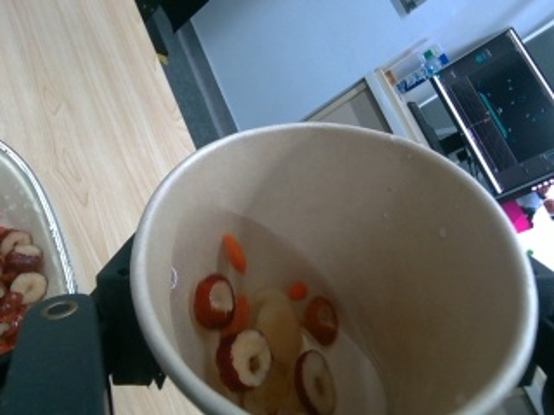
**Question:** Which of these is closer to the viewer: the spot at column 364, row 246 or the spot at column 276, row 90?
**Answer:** In the depth comparison of the spot at column 364, row 246 and the spot at column 276, row 90, the closer one is the spot at column 364, row 246.

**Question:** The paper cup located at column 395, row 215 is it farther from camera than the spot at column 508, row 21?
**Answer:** no

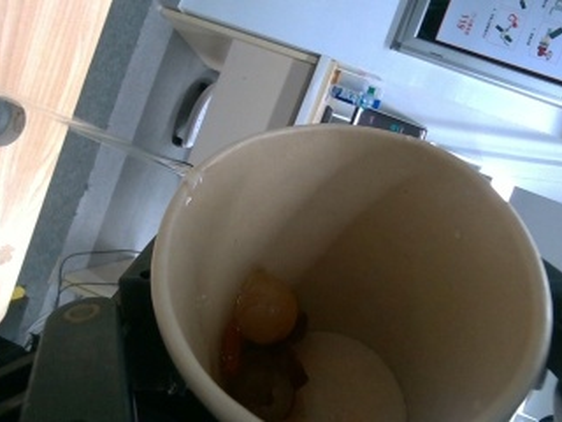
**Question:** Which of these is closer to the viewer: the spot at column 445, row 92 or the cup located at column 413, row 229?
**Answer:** In the depth comparison of the spot at column 445, row 92 and the cup located at column 413, row 229, the closer one is the cup located at column 413, row 229.

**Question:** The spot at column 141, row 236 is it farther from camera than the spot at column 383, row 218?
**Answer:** yes

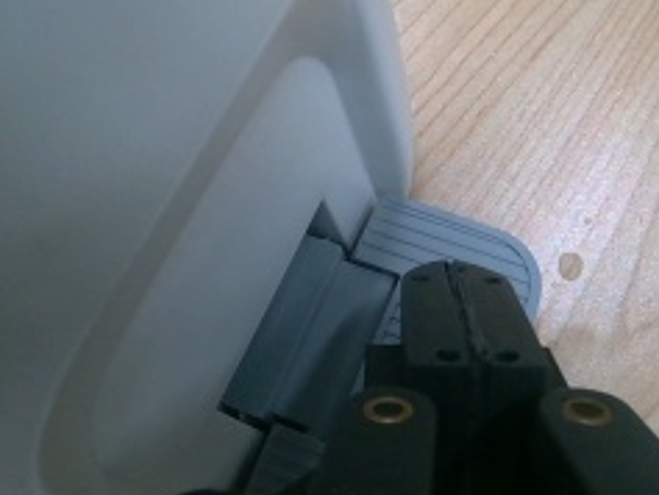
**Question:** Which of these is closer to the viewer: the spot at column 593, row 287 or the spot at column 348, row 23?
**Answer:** In the depth comparison of the spot at column 593, row 287 and the spot at column 348, row 23, the closer one is the spot at column 348, row 23.

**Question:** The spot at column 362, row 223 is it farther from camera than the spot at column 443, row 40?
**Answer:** no

